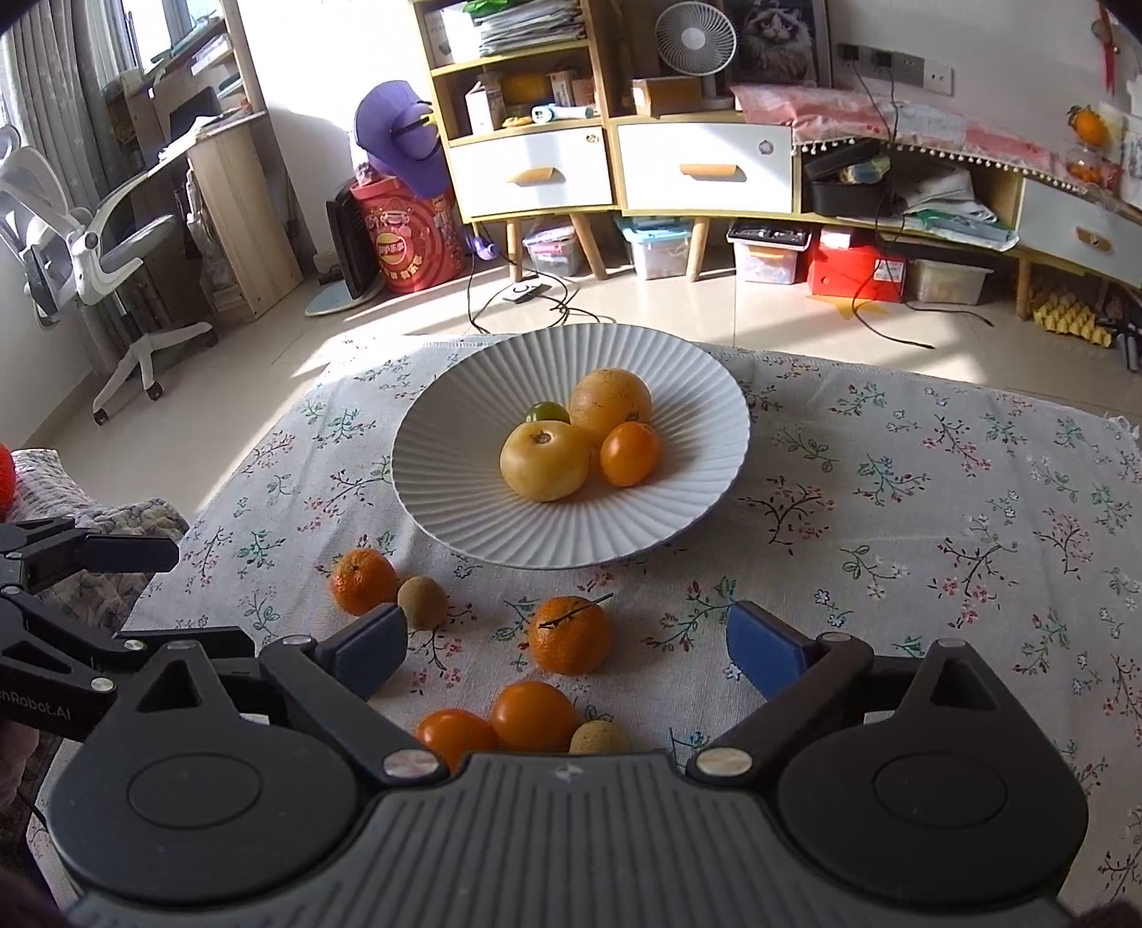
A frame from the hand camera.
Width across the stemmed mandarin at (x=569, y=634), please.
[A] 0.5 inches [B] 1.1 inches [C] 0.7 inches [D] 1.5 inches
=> D
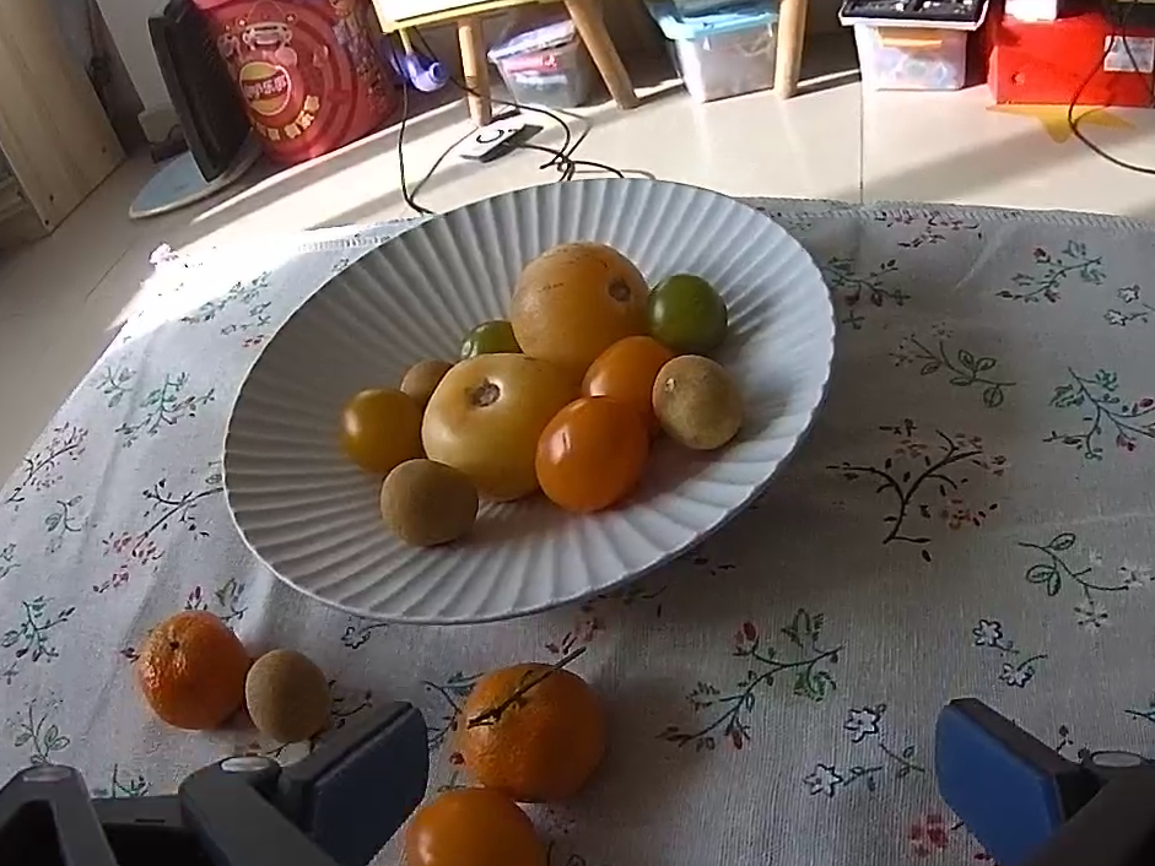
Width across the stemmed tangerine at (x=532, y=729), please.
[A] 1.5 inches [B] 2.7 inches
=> A
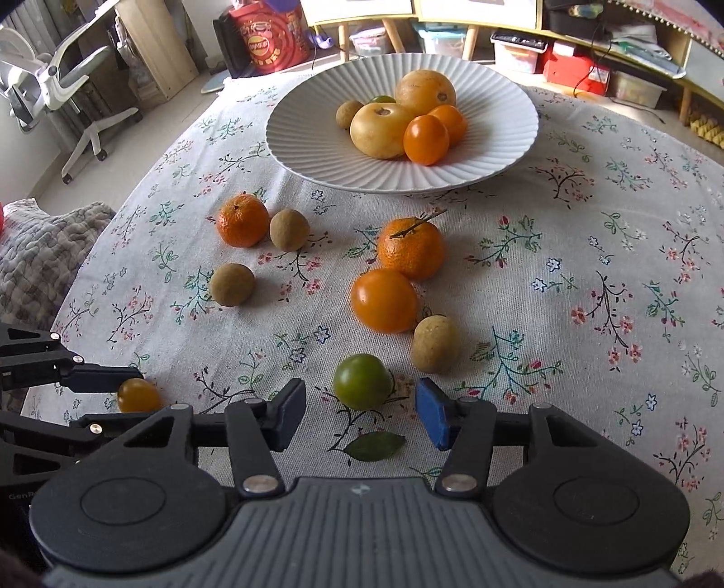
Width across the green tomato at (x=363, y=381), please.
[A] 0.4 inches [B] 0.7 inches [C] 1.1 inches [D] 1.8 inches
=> C
